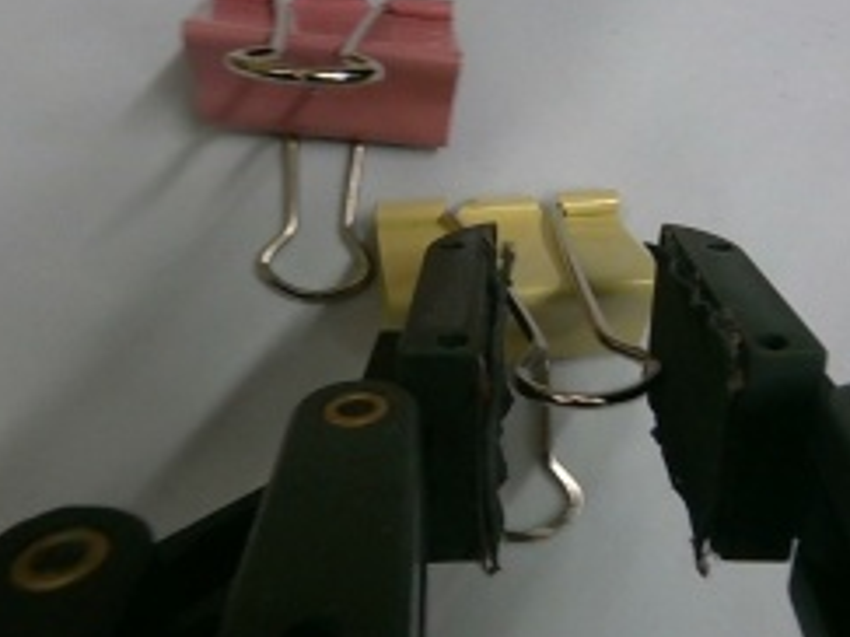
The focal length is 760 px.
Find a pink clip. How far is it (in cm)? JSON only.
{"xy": [334, 68], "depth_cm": 11.5}
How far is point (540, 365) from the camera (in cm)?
10.7
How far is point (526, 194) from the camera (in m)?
0.136
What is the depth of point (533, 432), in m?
0.124
